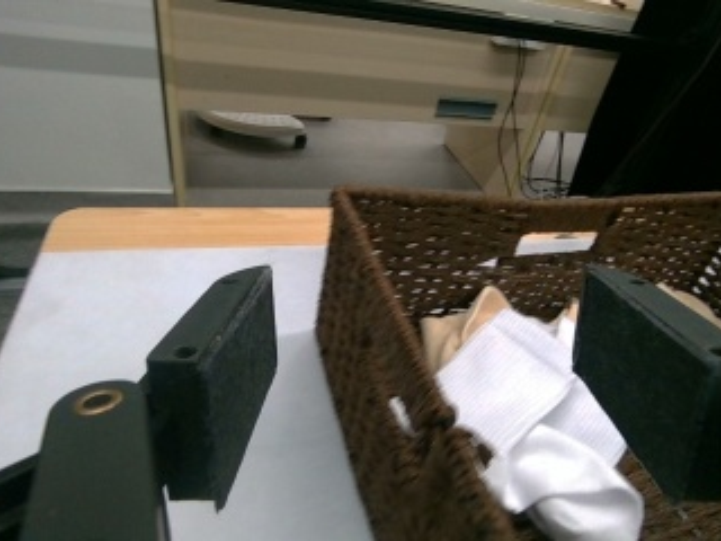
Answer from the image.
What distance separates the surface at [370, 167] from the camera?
Looks like 1989 mm.

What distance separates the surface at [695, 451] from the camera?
Looks like 69 mm.

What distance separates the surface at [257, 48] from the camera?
Looks like 1338 mm.

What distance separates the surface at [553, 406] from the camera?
Looks like 293 mm.

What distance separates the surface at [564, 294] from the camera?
Looks like 416 mm.

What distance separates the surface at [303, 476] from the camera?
Looks like 282 mm.

